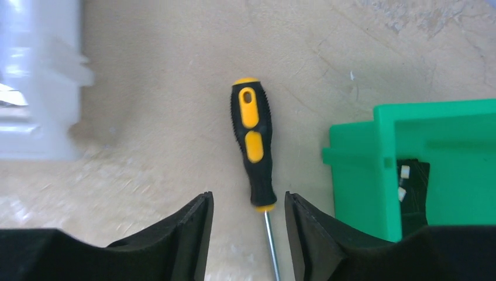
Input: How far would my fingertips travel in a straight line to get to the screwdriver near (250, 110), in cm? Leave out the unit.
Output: 7.1
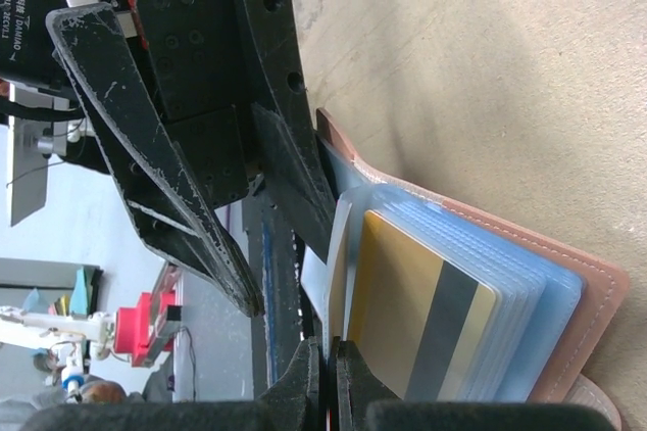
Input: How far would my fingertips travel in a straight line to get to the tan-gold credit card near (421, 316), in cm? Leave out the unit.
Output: 3.4
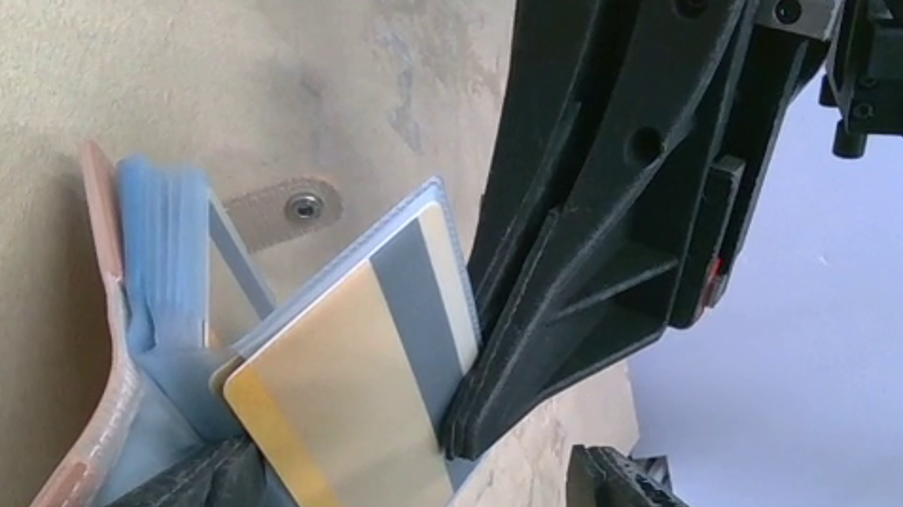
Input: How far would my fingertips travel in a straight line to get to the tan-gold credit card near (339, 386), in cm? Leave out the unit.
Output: 2.0
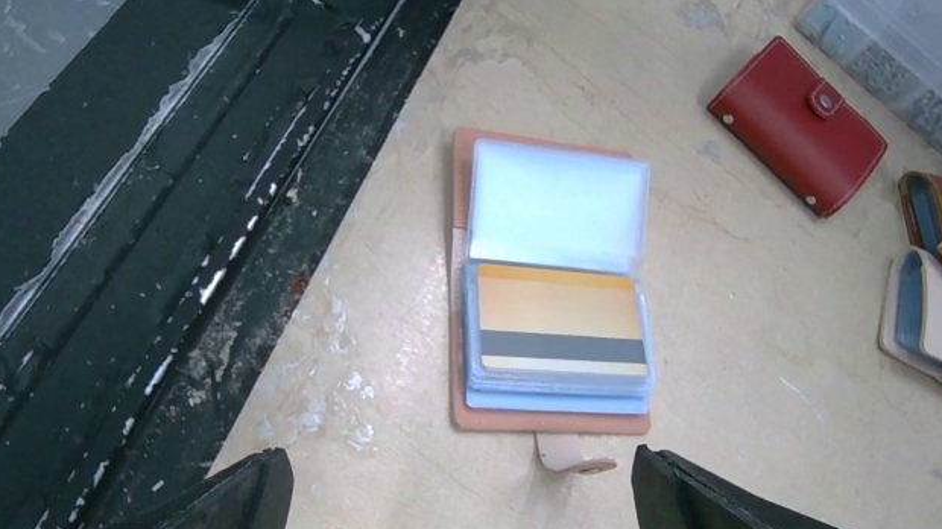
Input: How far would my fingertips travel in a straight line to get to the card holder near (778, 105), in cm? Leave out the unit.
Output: 37.1
